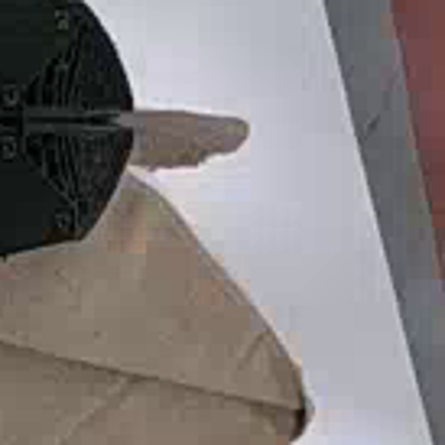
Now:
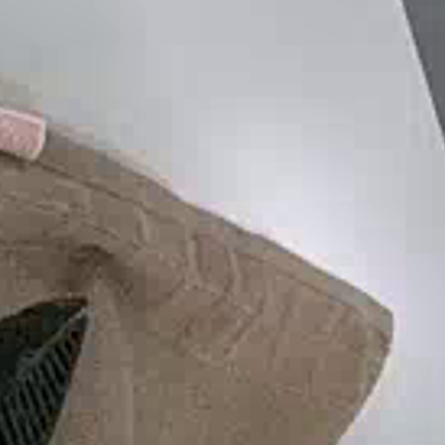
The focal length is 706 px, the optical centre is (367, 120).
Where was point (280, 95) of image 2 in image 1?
[212, 25]
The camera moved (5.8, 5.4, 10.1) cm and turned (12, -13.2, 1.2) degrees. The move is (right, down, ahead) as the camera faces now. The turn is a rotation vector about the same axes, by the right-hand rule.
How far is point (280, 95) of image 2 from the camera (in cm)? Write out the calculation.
Match in image 1: (212, 25)
Lens distortion: small
Without the rotation = (212, 25) rotated by (-12, 13.2, -1.2) degrees = (378, 176)
Shift in x = 378 - 280 = 98 px
Pixels from centre = 378 - 367 = 11 px
Depth = (focal length * move right - pixels from centre * move ahead) / shift = (706 * 5.8 - 11 * 10.1) / 98 = (4094.8 - 111.1) / 98 = 3983.7 / 98 = 40.6 cm
